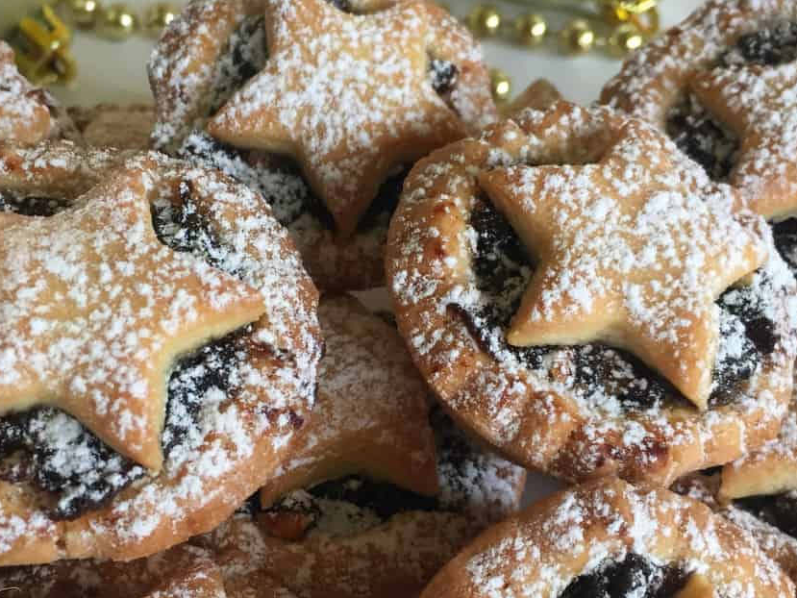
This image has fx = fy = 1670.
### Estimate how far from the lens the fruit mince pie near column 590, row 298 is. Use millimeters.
275

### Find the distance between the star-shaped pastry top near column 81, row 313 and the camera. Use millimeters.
266

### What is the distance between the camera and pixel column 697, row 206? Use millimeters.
290

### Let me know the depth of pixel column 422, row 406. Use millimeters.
300

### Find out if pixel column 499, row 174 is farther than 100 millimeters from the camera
Yes

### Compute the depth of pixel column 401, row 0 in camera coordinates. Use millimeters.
324

